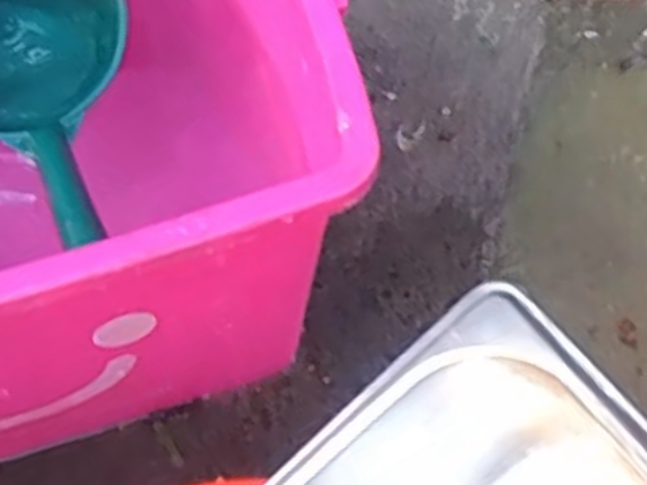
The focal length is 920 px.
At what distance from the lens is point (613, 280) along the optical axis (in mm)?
893

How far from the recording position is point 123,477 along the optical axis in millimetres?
809

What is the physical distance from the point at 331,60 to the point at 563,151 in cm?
46.6

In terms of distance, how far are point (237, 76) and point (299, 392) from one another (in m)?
0.289

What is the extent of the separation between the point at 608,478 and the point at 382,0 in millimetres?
801

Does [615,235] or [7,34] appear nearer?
[7,34]

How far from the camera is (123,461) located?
815 millimetres

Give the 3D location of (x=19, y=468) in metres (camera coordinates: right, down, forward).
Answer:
(-0.268, 0.200, 0.808)

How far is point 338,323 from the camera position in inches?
34.80

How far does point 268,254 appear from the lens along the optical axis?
1.941 ft

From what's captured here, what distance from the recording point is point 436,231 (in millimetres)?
941

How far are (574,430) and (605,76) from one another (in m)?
0.712

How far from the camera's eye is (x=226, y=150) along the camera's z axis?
79.1 cm

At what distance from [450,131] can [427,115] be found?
3.2 centimetres

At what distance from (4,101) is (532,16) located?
64.9cm

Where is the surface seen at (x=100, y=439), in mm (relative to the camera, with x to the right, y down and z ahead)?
(-199, 176, 821)

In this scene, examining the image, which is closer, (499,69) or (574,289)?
(574,289)

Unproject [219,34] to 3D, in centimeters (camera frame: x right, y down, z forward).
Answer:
(-8.9, -17.8, 78.0)

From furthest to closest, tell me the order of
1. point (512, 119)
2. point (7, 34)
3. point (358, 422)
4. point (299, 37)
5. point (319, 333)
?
point (512, 119), point (319, 333), point (7, 34), point (299, 37), point (358, 422)

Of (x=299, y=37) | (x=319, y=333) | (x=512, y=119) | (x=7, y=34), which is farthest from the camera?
(x=512, y=119)

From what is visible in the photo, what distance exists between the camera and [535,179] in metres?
0.983

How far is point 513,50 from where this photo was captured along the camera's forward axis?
1.085 metres

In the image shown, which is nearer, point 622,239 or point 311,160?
point 311,160
